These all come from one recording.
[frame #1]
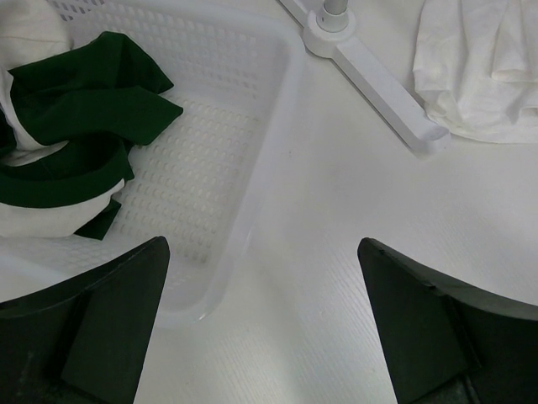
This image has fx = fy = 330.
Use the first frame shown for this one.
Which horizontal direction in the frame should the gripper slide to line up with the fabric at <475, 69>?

right

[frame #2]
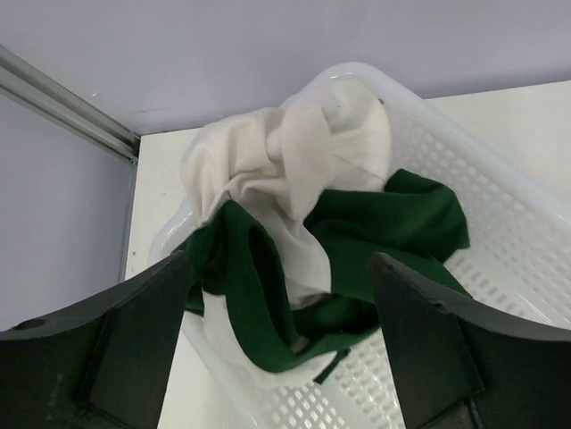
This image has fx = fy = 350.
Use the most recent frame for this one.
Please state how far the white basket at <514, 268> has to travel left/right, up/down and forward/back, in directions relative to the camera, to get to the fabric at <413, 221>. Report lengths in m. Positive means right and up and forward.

[-0.099, 0.041, -0.033]

